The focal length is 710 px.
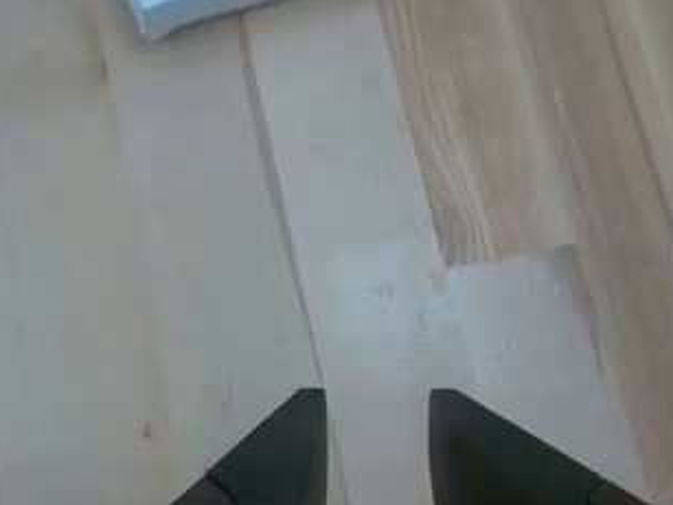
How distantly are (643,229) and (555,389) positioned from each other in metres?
0.061

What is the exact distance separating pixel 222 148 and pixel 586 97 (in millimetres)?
120

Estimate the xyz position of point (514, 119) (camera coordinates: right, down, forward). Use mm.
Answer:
(57, -42, 233)

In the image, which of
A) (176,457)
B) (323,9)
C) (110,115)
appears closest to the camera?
(176,457)

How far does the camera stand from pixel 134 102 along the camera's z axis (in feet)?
0.700

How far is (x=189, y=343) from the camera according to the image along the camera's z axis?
0.197 meters

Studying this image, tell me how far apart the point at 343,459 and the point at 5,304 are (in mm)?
103

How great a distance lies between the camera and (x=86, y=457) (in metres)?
0.185

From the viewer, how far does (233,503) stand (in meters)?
0.067

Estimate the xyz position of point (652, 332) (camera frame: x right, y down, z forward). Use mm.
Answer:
(97, 25, 221)

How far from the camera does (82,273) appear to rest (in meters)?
0.198

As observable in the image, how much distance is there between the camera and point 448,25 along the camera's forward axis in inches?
9.37

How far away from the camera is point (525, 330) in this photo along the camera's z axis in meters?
0.215

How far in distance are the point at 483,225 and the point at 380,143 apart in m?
0.040

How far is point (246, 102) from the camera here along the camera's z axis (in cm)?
21.9

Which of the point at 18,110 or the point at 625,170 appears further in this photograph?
the point at 625,170

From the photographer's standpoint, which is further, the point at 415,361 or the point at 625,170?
the point at 625,170

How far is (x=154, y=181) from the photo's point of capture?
0.208 meters

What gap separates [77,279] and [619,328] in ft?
0.529

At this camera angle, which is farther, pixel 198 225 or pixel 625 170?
pixel 625 170

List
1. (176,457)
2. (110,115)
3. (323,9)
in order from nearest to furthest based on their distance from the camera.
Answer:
(176,457) < (110,115) < (323,9)

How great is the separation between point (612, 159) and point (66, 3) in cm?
17.8

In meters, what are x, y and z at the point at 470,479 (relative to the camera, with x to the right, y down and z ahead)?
(0.016, 0.027, 0.085)
